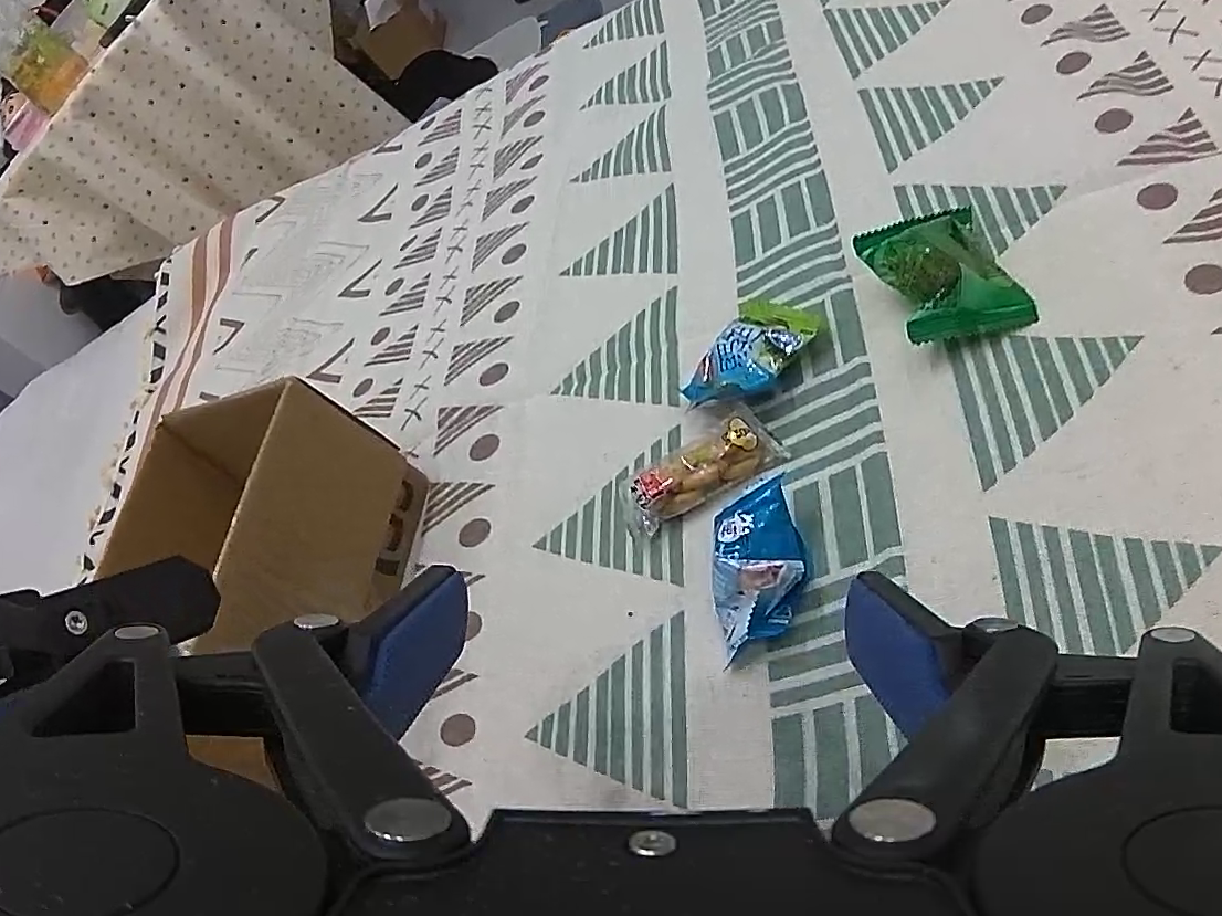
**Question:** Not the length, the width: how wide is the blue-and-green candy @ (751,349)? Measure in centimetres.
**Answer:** 3.3 centimetres wide.

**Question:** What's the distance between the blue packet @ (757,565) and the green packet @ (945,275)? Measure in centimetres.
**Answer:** The distance is about 12.4 centimetres.

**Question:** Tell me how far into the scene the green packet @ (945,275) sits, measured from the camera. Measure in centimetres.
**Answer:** It's about 28.6 centimetres away.

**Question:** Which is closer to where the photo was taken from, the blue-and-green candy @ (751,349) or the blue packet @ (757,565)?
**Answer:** The blue packet is in front.

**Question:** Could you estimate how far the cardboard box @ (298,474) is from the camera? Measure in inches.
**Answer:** I'd estimate 13.4 inches.

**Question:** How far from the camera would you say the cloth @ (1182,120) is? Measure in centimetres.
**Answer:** About 29.0 centimetres from the camera.

